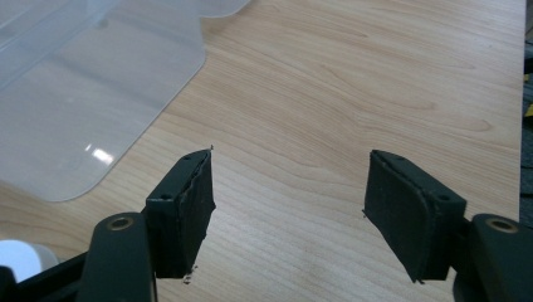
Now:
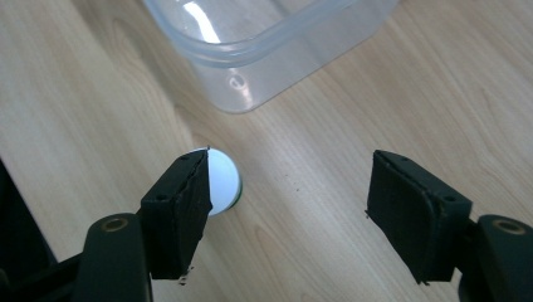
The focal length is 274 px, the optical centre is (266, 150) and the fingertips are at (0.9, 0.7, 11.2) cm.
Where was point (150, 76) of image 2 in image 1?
out of view
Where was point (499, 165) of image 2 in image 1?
[375, 116]
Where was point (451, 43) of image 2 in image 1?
[277, 44]
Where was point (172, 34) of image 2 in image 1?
out of view
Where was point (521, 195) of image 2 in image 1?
[412, 133]
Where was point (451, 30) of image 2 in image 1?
[272, 36]
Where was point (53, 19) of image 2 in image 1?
out of view
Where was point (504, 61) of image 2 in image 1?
[327, 39]
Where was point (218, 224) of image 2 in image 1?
out of view
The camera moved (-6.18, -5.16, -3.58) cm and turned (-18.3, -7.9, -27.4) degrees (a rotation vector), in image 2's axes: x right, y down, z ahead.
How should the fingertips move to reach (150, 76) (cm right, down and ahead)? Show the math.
In image 1: out of view, so can't triangulate
Estimated depth ≈ 22.6 cm
Right of the camera = (x − centre x) × depth / focal length = (150 − 266) × 22.6 / 274 = -9.6 cm
Down from the camera = (y − centre y) × depth / focal length = (76 − 150) × 22.6 / 274 = -6.1 cm
Offset = (right, down, depth) − fingertips = (-9.6, -6.1, 22.6) − (0.9, 0.7, 11.2) = (-10.5, -6.8, 11.4) cm
If I closed now, would that point be between the fingertips? no
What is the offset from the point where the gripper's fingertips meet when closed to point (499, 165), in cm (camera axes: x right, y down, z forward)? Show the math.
In image 1: (375, 116)
Lens distortion: small
Corrected for the turn = (375, 116) rotated by (18.3, 7.9, 27.4) degrees = (456, 92)
Shift in y = 92 − 165 = -73 px
Pixels from centre = 92 − 150 = -58 px
Depth = (focal length × move down − pixels from centre × move ahead) / shift = (274 × (-5.16) − (-58) × (-3.58)) / (-73) = (-1413.84 − 207.64) / (-73) = -1621.48 / (-73) = 22.2 cm
Right of the camera ≈ 19.1 cm
Down from the camera ≈ 1.2 cm
Offset = (right, down, depth) − fingertips = (19.1, 1.2, 22.2) − (0.9, 0.7, 11.2) = (18.2, 0.5, 11.0) cm
If I closed now, would that point be between the fingertips? no
